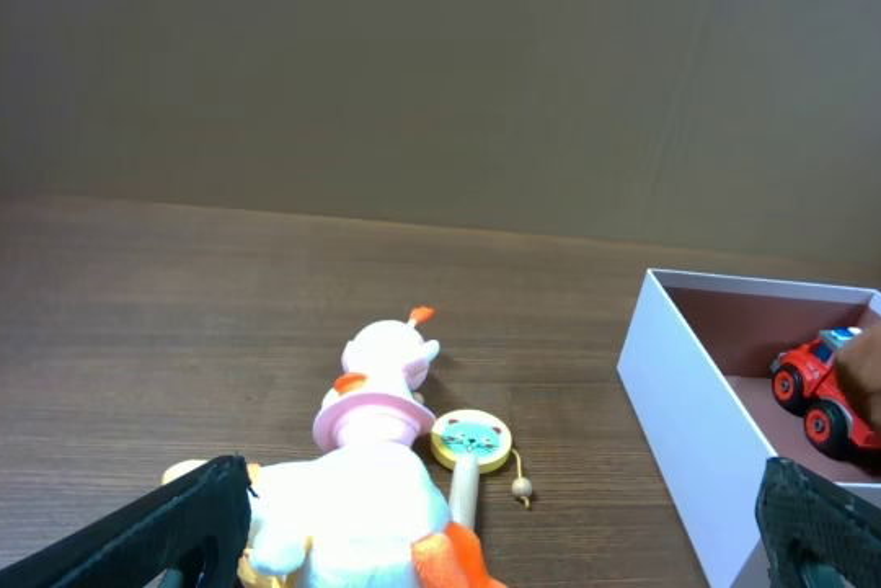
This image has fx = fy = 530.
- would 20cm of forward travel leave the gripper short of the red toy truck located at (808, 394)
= yes
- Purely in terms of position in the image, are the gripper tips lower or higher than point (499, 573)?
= higher
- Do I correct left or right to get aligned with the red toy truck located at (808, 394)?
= right
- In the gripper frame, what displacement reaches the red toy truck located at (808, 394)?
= right 22.1cm, down 16.2cm and forward 24.3cm
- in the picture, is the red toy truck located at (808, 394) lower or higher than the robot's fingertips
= higher
